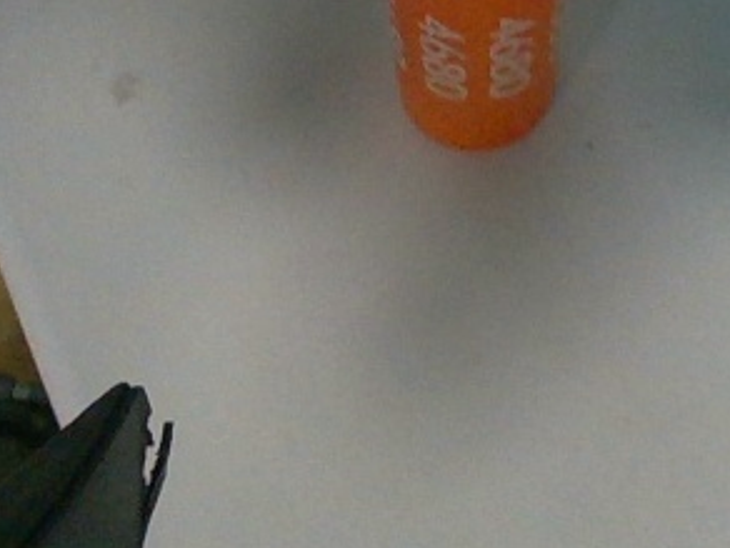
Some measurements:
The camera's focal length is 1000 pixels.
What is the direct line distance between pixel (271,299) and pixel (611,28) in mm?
approximately 130 mm
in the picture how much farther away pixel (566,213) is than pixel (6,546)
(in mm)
approximately 194 mm
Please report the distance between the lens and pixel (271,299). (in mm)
approximately 271 mm
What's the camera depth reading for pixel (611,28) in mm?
approximately 294 mm
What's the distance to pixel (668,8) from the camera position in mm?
approximately 295 mm
